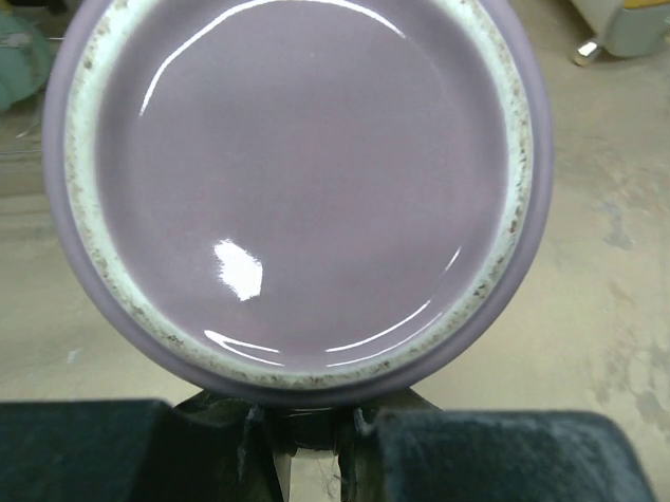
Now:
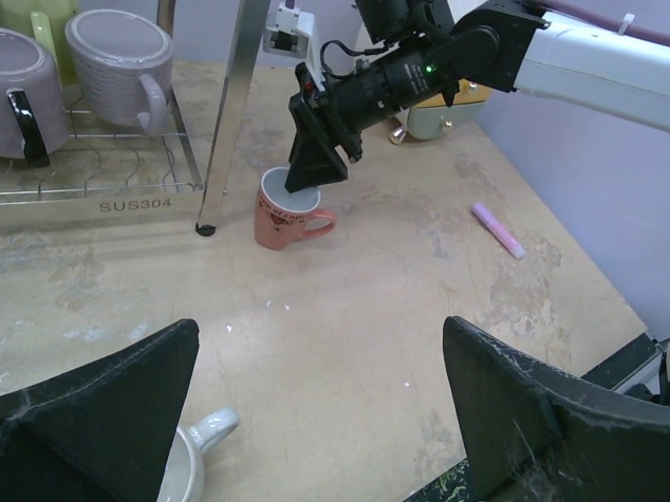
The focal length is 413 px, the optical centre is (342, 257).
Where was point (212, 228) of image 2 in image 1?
hidden
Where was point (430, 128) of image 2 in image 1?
[644, 39]
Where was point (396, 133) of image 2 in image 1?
[584, 49]
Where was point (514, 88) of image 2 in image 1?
moved
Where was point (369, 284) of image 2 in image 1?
hidden
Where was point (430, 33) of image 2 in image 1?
moved
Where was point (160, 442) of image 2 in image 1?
on the gripper
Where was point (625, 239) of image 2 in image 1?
out of view
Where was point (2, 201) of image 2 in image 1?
hidden
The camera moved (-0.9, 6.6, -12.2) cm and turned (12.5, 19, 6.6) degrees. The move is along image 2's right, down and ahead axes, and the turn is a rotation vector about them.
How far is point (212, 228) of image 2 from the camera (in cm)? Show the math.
Same point in image 1: hidden, so can't triangulate
Depth ≈ 49.1 cm
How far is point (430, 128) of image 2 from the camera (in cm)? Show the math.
Same point in image 1: (644, 39)
Lens distortion: small
Without the rotation = (644, 39) rotated by (-12.5, -19, -6.6) degrees = (439, 147)
Shift in y = 147 − 128 = 19 px
Pixels from centre = 147 − 257 = -110 px
Depth = (focal length × move down − pixels from centre × move ahead) ÷ shift = (413 × 6.6 − (-110) × (-12.2)) ÷ 19 = (2725.8 − 1342) ÷ 19 = 1383.8 ÷ 19 = 72.8 cm
